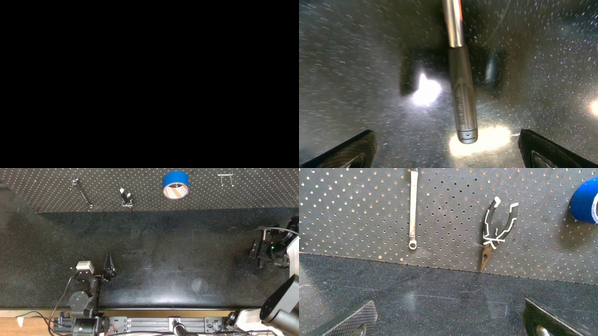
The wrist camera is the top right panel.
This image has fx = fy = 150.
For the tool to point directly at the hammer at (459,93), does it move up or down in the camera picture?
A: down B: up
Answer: B
